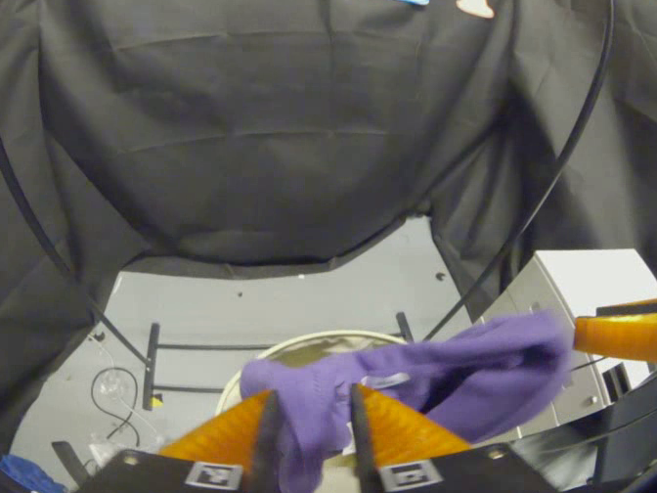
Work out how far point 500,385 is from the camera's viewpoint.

144 mm.

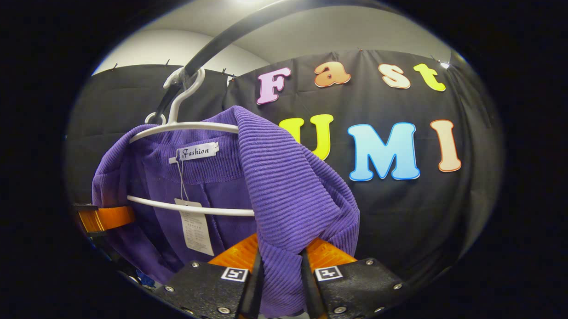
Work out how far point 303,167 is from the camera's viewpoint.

123 mm.

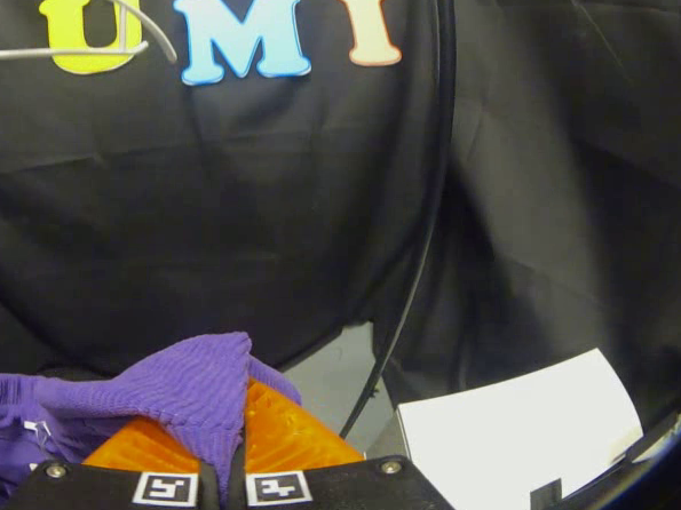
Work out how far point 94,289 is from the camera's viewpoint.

1044 mm.

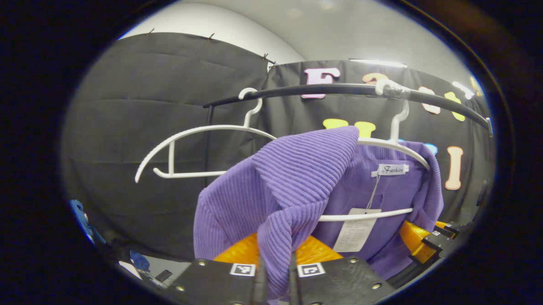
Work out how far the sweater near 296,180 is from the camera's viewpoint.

90 mm.

